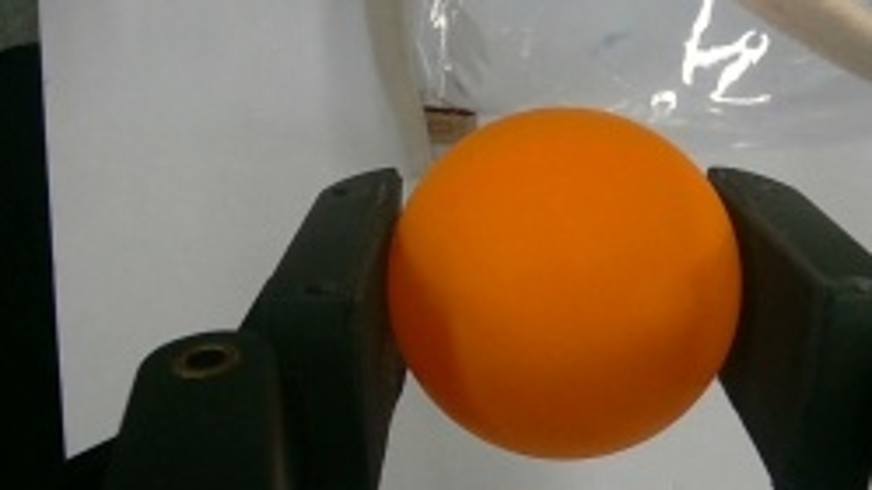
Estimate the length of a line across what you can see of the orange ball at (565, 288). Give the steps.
Physical size ≈ 4.4 cm
Endpoints: (565, 110), (565, 456)
Size in the image = 456 − 110 = 346 px
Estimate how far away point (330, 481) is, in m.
0.08
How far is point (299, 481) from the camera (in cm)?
8.1
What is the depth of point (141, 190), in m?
0.32
